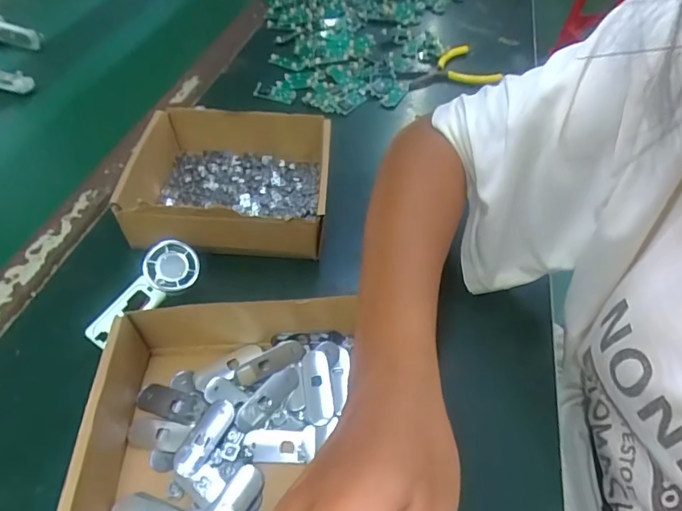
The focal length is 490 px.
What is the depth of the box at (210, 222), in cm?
43.4
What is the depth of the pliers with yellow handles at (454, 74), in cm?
64.0
